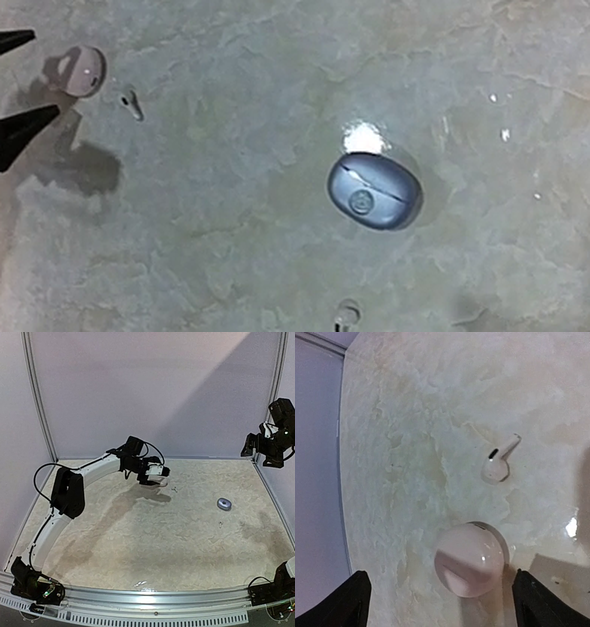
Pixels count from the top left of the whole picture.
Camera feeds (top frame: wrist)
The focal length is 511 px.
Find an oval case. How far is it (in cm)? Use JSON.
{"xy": [372, 189], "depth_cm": 34.1}
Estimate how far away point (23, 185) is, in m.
0.483
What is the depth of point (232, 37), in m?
0.416
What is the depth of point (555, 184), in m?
0.327
